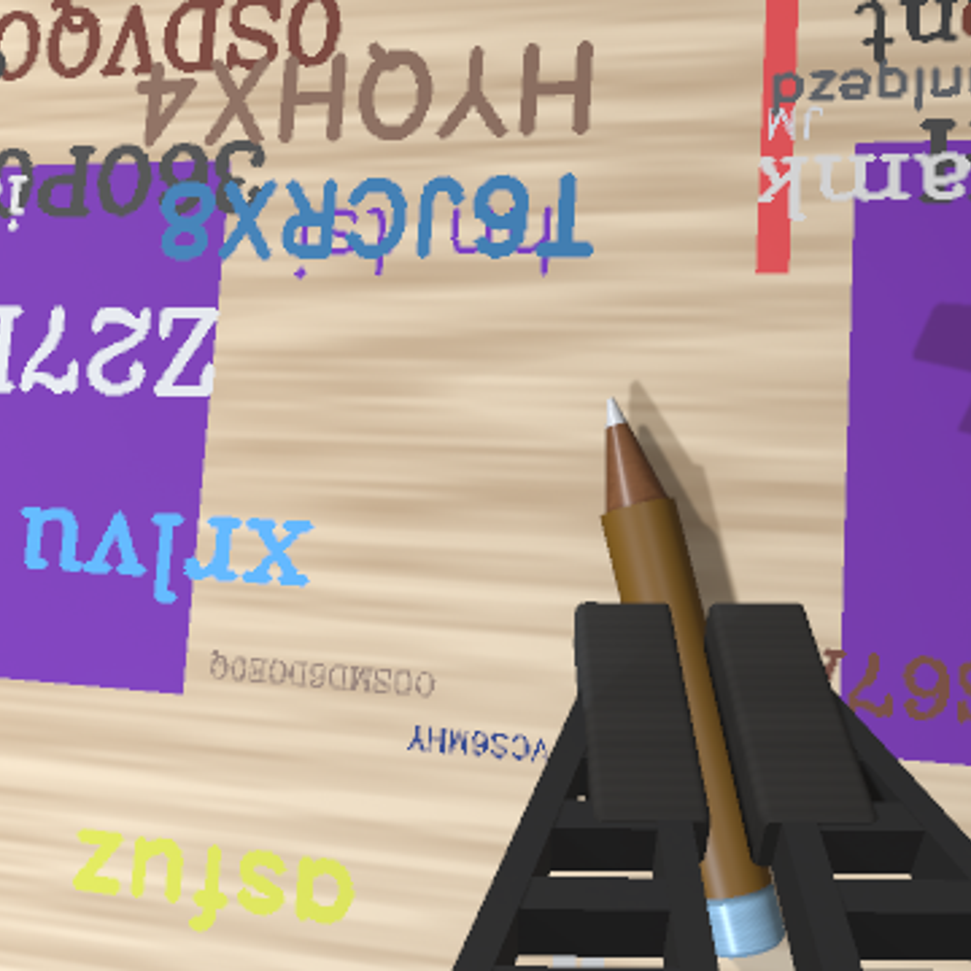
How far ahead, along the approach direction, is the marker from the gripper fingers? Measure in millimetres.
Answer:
51 mm
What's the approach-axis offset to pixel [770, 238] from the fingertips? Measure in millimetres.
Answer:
99 mm
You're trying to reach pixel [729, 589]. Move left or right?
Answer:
right
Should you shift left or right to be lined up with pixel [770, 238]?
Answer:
right
